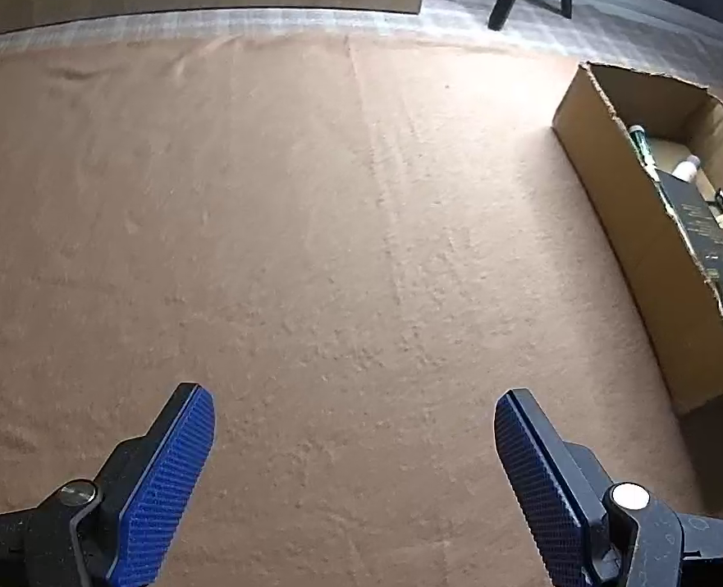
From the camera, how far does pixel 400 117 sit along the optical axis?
0.346 metres

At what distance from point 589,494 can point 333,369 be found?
17.7 cm

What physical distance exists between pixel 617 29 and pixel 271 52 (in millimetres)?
455

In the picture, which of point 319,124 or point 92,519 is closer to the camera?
point 92,519

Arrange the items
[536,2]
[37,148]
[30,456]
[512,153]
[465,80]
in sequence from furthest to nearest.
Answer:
[536,2] > [465,80] > [512,153] > [37,148] > [30,456]

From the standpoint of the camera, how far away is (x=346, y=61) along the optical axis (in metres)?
0.372

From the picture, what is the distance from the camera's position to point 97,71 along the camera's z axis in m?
0.329

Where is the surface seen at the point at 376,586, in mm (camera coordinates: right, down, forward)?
(7, 129, 196)

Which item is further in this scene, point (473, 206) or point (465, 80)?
point (465, 80)

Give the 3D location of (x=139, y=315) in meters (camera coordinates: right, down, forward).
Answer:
(-0.113, 0.013, 0.242)

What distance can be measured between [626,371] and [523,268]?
3.55 inches

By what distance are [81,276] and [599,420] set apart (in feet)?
0.967

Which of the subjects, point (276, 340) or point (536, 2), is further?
point (536, 2)

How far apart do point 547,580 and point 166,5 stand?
51.3 centimetres

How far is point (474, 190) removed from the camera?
322 millimetres

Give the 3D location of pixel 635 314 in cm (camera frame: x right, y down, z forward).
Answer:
(17.6, 1.6, 29.2)

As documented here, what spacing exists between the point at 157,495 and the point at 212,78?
0.332m

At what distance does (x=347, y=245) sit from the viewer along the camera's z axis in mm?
284

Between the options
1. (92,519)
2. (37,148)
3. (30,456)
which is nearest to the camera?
(92,519)

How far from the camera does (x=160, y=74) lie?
0.335 m

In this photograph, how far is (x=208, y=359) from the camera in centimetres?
23.8

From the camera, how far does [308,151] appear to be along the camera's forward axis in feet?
1.034

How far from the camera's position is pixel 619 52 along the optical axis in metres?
0.487
